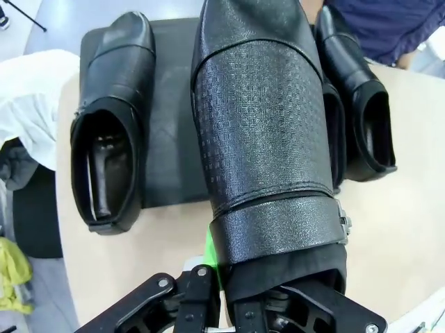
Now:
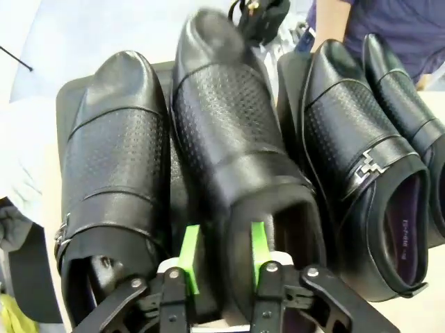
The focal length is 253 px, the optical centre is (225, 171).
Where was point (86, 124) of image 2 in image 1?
[102, 55]
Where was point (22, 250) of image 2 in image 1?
[27, 189]
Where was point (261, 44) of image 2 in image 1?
hidden
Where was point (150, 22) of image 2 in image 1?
out of view
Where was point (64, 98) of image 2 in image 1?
[87, 40]
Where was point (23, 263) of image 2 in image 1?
[27, 201]
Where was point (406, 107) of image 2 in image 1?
[343, 60]
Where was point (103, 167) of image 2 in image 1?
[110, 75]
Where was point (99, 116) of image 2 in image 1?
[111, 50]
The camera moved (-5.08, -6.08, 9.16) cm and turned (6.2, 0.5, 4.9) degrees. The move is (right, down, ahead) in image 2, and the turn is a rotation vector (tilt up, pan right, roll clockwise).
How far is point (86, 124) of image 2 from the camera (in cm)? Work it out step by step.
Match in image 1: (102, 55)
Lens distortion: too large to triangulate
Depth by eye: about 17.6 cm
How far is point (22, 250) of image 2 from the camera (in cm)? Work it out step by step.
Match in image 1: (27, 189)
Lens distortion: too large to triangulate
Depth by eye: about 63.3 cm
